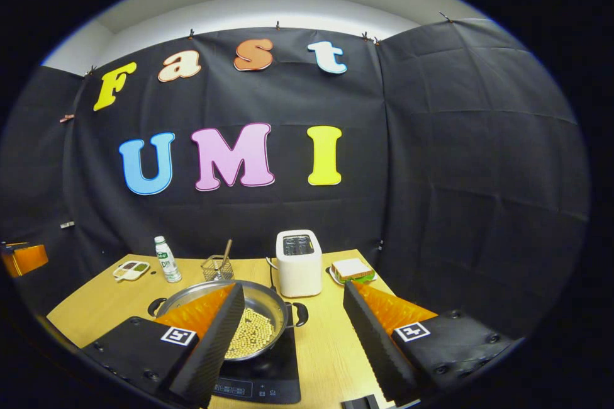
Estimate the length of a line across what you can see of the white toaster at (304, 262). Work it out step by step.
Real span ≈ 12.4 cm
Edges: (276, 265), (322, 261)
Apparent span = sqrt((322 - 276)^2 + (265 - 261)^2) = 46 px
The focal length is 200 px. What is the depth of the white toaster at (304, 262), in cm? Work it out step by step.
Depth = focal length * real span / apparent span = 200 * 12.4 / 46 = 53.9 cm
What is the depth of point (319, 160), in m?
0.945
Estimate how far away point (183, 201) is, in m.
0.884
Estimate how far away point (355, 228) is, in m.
1.029
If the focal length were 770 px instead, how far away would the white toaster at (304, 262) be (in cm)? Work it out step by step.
Depth = focal length * real span / apparent span = 770 * 12.4 / 46 = 207.6 cm
